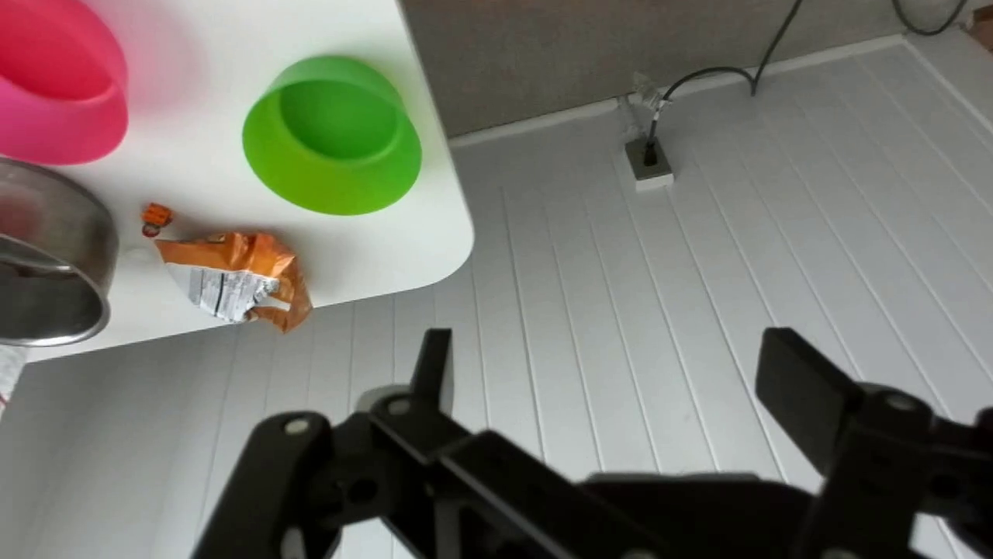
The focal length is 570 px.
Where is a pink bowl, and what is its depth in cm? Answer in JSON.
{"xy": [64, 71], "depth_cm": 36.7}
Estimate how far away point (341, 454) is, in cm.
11.0
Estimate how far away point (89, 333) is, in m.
0.480
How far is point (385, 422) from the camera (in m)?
0.110
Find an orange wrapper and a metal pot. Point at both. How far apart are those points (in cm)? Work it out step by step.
Orange wrapper: pixel (236, 269), depth ≈ 49.0 cm
Metal pot: pixel (57, 223), depth ≈ 41.1 cm
Offset in the image plane ≈ 9.8 cm
Depth offset = 49.0 - 41.1 = 7.9 cm
Straight-line distance = √(offset in the image plane² + depth offset²) = √(9.8² + 7.9²) = 12.6 cm
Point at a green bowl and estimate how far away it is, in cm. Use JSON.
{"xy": [329, 134], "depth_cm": 43.2}
